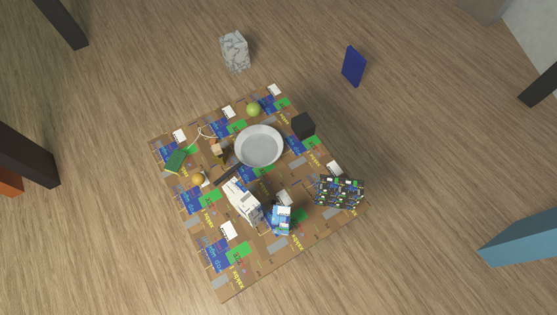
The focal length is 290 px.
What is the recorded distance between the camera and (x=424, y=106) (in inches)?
100.00

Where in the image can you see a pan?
(255,148)

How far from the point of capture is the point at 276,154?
1.42 meters

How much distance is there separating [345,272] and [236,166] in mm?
1144

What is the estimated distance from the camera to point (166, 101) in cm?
263.9

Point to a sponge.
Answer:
(176, 161)

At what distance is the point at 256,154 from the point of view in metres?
1.42

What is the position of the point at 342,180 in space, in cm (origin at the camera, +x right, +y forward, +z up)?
(25.1, 113.6, -9.2)

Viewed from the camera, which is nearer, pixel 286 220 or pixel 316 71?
pixel 286 220

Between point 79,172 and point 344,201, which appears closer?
point 344,201

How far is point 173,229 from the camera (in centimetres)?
210.5

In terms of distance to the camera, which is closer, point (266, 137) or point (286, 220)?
point (286, 220)

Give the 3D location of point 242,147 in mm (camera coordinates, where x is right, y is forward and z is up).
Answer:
(-179, 1445, 51)

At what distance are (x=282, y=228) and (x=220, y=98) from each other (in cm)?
178.4

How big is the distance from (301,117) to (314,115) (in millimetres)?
1142

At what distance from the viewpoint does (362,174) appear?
89.14 inches

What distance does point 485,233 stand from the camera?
2035 mm

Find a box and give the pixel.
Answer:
(244, 201)

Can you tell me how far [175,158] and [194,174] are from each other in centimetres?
14.8

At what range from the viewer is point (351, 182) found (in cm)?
113.1
